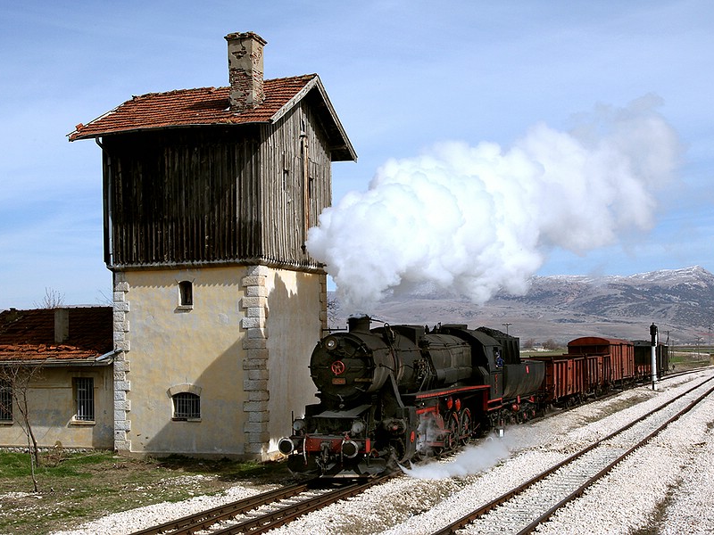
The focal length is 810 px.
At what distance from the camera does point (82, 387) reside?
2220 centimetres

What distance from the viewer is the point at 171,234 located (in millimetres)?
21177

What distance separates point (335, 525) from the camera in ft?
42.2

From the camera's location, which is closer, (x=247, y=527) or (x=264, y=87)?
(x=247, y=527)

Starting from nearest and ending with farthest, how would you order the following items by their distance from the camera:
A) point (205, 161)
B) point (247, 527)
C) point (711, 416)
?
1. point (247, 527)
2. point (205, 161)
3. point (711, 416)

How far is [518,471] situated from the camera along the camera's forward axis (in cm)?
1785

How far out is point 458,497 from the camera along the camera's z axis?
1519 cm

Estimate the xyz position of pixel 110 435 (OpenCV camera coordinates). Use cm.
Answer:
(-666, 454, 2166)

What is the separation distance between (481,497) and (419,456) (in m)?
3.56

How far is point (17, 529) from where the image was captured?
13077 mm

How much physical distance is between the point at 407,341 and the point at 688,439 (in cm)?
1039

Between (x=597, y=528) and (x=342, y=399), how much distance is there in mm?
5732

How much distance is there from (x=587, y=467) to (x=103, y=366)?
12.8 m

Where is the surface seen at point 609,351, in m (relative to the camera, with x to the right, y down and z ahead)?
(12.68, 4.24, 40.84)

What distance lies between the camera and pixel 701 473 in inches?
695

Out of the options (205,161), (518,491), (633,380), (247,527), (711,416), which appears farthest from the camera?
(633,380)

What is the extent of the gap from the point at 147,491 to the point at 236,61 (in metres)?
11.2

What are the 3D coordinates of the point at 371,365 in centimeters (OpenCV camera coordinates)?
(29, 194, 1604)

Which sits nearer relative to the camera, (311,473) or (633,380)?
(311,473)

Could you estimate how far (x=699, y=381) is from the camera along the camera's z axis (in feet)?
178

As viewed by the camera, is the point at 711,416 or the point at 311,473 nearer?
the point at 311,473

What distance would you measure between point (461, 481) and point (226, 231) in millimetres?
8602

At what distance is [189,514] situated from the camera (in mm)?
13621
